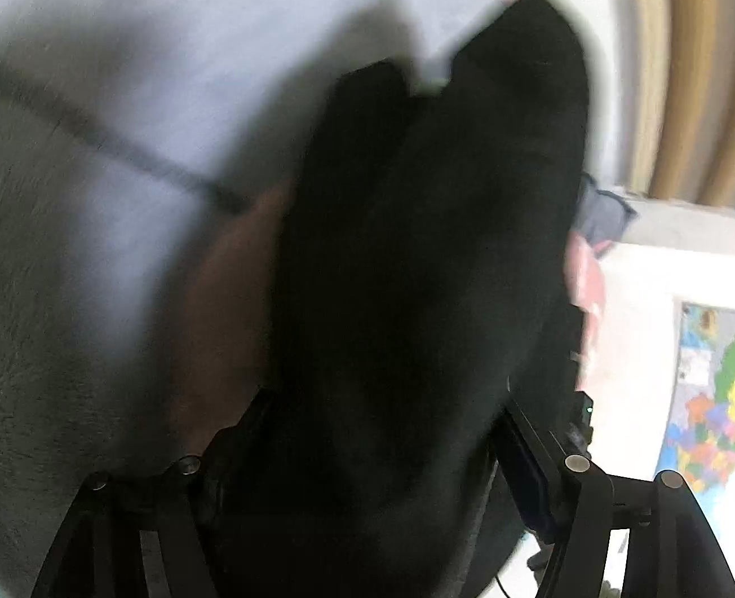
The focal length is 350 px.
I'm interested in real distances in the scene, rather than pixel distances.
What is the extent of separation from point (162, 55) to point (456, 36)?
0.249 metres

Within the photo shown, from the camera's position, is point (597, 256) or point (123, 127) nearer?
point (123, 127)

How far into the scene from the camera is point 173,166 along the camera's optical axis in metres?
0.083

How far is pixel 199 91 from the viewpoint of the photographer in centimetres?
8.2

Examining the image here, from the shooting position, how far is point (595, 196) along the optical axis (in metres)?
0.848

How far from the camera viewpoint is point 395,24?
0.504 feet

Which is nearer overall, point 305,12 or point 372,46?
point 305,12

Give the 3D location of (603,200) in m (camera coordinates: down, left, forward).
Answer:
(-0.299, -0.701, 0.837)

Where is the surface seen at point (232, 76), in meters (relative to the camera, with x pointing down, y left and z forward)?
(-0.071, 0.045, 0.090)

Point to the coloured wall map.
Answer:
(725,395)

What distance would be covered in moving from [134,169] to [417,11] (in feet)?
0.665

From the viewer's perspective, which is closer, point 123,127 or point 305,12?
point 123,127

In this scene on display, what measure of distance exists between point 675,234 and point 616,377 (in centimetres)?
50.2

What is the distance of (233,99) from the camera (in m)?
0.093

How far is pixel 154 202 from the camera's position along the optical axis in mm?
81

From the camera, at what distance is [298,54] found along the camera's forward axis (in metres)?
0.108

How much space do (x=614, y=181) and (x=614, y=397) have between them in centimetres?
68.6

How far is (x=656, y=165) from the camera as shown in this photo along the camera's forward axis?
65.7 centimetres
